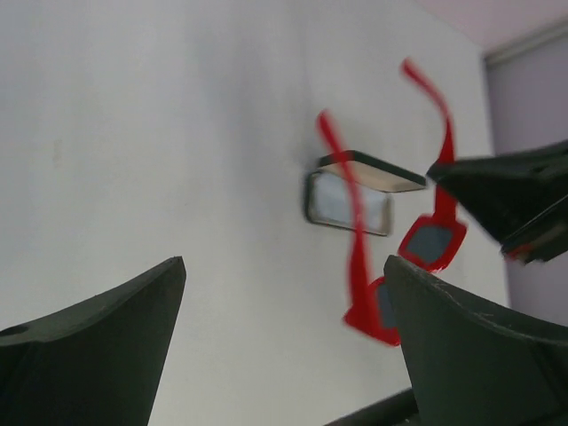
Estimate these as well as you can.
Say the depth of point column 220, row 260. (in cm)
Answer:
It's roughly 37.8 cm from the lens.
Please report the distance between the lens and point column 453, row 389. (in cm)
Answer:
About 9.0 cm from the camera.
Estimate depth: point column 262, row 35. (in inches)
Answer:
That's 17.6 in.
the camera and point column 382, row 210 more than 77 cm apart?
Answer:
No
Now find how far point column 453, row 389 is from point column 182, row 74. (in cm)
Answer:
I get 38.3 cm.
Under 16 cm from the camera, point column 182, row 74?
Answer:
No
